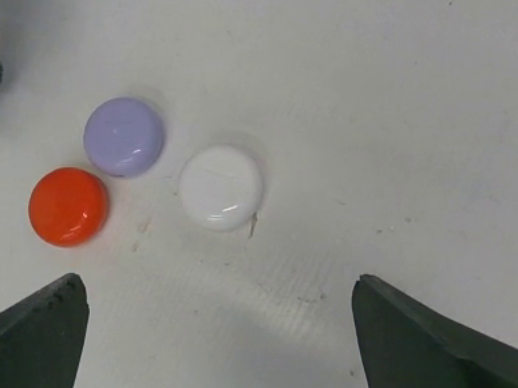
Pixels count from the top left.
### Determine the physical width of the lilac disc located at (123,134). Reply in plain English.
The true width of the lilac disc located at (123,134) is 48 millimeters.

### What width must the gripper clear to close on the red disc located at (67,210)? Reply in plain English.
A gripper closing on the red disc located at (67,210) needs an opening of about 49 millimeters.

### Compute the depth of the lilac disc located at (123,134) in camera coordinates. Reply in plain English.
In this image, the depth of the lilac disc located at (123,134) is roughly 311 millimeters.

